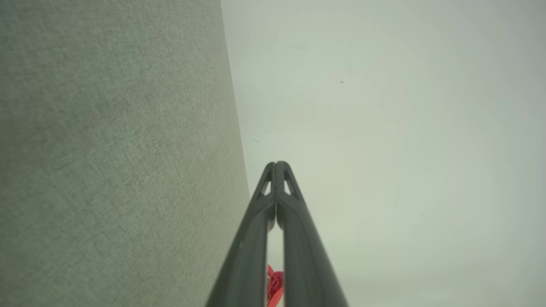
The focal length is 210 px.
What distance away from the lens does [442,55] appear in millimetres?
398

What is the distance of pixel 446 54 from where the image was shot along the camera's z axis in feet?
1.304
